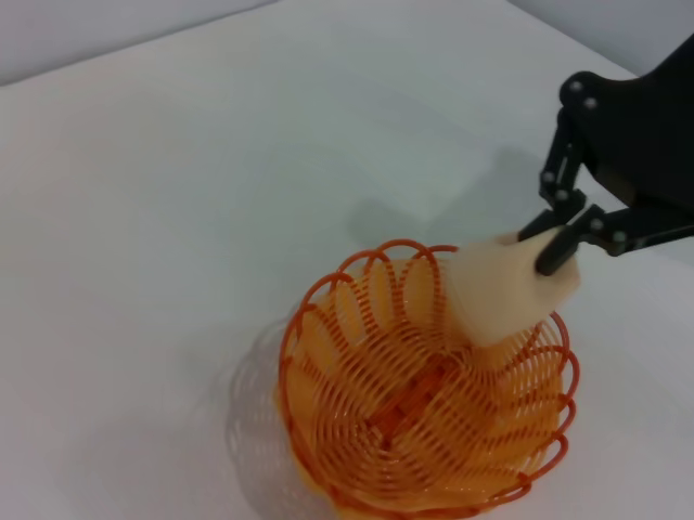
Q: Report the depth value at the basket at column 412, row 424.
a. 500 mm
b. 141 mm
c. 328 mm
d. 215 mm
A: c.
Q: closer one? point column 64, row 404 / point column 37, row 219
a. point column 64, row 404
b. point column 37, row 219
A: a.
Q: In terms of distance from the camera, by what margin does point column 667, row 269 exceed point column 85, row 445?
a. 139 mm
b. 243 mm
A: b.
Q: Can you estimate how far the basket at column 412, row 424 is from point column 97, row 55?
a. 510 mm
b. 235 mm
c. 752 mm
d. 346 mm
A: d.
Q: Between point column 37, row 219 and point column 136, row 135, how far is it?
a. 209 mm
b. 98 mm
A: b.
